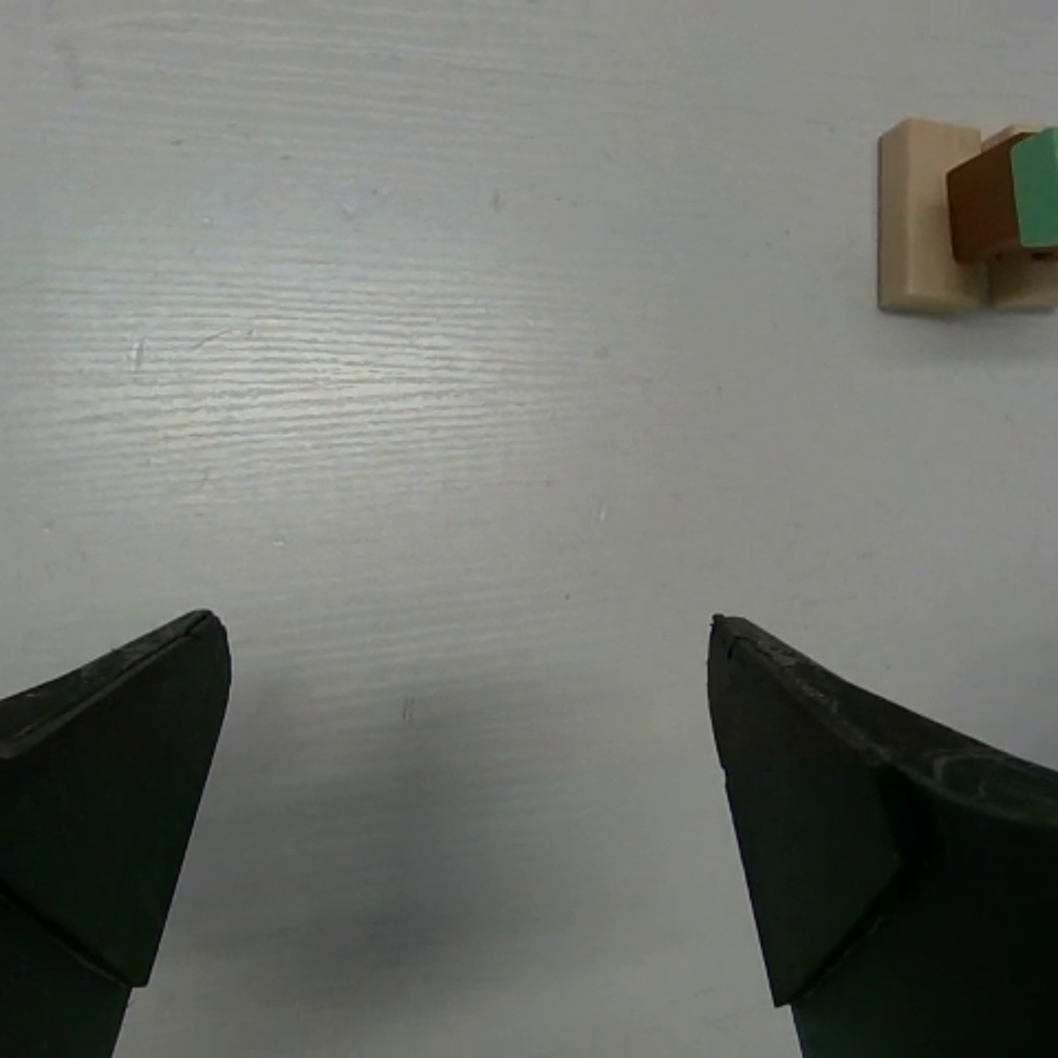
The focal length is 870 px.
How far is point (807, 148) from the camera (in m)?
0.285
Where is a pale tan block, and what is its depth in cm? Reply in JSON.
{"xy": [920, 276], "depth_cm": 28.0}
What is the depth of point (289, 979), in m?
0.239
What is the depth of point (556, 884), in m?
0.259
